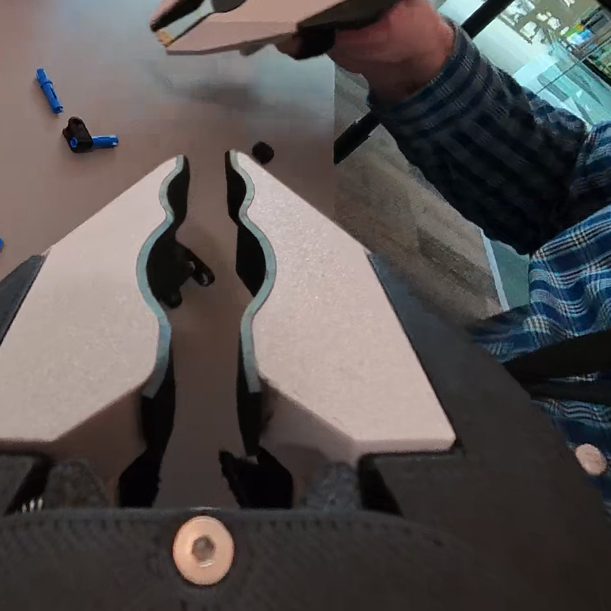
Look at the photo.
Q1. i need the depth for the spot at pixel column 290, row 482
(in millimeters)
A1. It's about 200 mm away.

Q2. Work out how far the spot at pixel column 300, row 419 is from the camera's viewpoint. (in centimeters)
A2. Its depth is about 7.2 cm.

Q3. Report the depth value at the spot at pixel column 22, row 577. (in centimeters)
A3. Roughly 4.9 cm.

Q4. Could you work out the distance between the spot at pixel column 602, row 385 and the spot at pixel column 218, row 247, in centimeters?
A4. My estimate is 16.7 cm.

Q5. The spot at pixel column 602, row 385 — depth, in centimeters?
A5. It's about 23.6 cm away.

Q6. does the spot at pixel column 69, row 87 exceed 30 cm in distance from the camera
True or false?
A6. false

